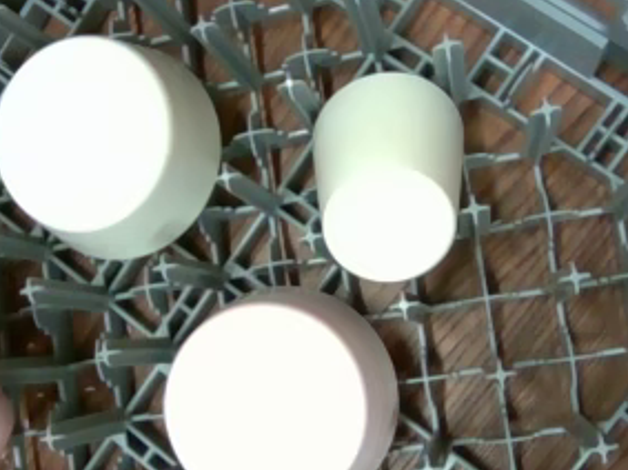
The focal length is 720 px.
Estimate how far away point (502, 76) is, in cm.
39.4
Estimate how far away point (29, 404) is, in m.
0.456
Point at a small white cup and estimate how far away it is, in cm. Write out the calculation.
Position in the image: (107, 142)
Opposite edges: (80, 248), (130, 46)
Span in pixels = √((130 − 80)² + (248 − 46)²) = 208 px
Real span ≈ 10.4 cm
Depth = focal length × real span ÷ span in pixels = 720 × 10.4 ÷ 208 = 36.0 cm
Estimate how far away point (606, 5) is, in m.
0.335
